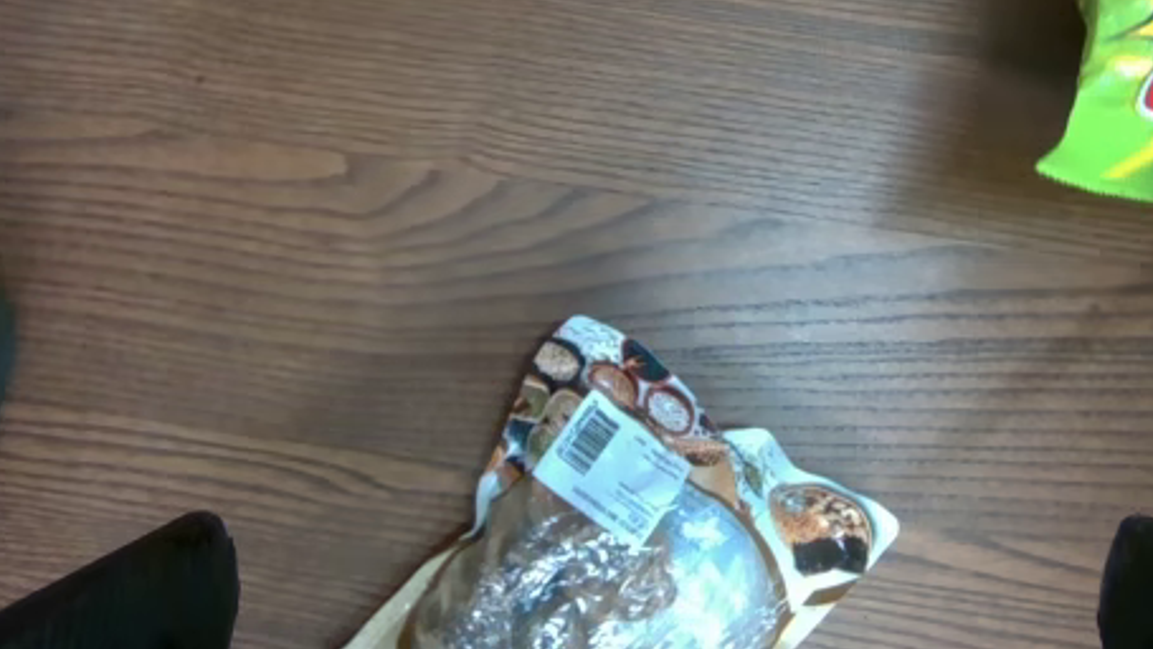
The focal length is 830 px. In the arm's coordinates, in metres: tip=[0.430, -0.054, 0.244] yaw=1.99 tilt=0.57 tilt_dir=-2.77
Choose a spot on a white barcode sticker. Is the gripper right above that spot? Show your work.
White barcode sticker: pixel (611, 470)
Spot straight below the gripper: (637, 423)
Error right in the picture ~ -0.009 m
Error up in the picture ~ -0.017 m
Picture right, in the arm's axes = (cos(yaw), sin(yaw)) = (cos(1.99), sin(1.99)) = (-0.407, 0.913)
Picture up, in the arm's axes = (-sin(yaw), cos(yaw)) = (-0.913, -0.407)
Move = error right * picture right + error up * picture up = -0.009 * (-0.407, 0.913) + (-0.017) * (-0.913, -0.407) = (0.019, -0.001) m
Target = tip + move = (0.430, -0.054) + (0.019, -0.001) = (0.449, -0.055) m
Distance to move = sqrt(0.019**2 + (-0.001)**2) = 0.019 m
Lined up (within 0.02 m)? 0.019 < 0.02, so yes
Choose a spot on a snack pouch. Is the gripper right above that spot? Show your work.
Snack pouch: pixel (657, 559)
Spot straight below the gripper: (637, 423)
Error right in the picture ~ 0.008 m
Error up in the picture ~ -0.048 m
Picture right, in the arm's axes = (cos(yaw), sin(yaw)) = (cos(1.99), sin(1.99)) = (-0.407, 0.913)
Picture up, in the arm's axes = (-sin(yaw), cos(yaw)) = (-0.913, -0.407)
Move = error right * picture right + error up * picture up = 0.008 * (-0.407, 0.913) + (-0.048) * (-0.913, -0.407) = (0.041, 0.027) m
Target = tip + move = (0.430, -0.054) + (0.041, 0.027) = (0.471, -0.027) m
Distance to move = sqrt(0.041**2 + 0.027**2) = 0.049 m
Lined up (within 0.02 m)? 0.049 >= 0.02, so no
